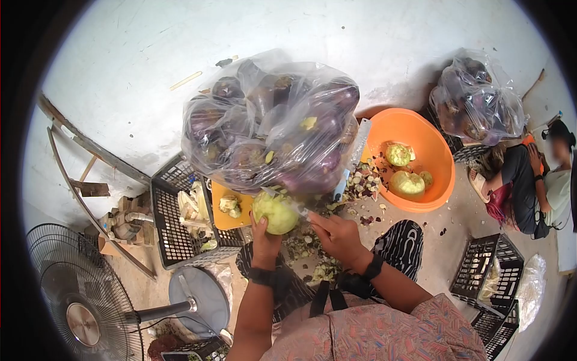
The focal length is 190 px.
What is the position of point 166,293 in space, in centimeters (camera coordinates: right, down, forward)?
(-82.3, 60.5, 73.4)

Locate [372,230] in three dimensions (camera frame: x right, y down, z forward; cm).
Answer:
(31.8, 18.6, 81.4)

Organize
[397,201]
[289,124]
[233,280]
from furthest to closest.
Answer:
1. [233,280]
2. [397,201]
3. [289,124]

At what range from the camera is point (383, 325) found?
204 millimetres

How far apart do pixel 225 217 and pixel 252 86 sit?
41.9 centimetres

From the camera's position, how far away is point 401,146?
2.738 ft

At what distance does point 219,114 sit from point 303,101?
0.208 meters

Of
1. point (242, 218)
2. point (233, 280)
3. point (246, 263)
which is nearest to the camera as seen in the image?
point (246, 263)

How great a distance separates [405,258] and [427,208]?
1.152 feet

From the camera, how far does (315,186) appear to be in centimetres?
51.8

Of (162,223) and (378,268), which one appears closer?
(378,268)

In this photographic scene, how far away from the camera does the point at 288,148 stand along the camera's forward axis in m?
0.369

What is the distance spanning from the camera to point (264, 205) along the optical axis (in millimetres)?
370

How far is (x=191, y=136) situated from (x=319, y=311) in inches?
18.71

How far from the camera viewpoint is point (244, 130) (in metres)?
0.371

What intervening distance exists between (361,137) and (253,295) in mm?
594

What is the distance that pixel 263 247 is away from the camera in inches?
14.93

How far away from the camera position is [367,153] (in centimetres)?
60.9

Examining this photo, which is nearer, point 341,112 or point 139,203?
point 341,112

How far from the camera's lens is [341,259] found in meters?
0.338

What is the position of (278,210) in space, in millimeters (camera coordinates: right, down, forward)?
(-53, 39, 365)

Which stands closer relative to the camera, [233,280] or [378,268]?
[378,268]

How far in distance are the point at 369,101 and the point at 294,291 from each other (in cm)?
90.6
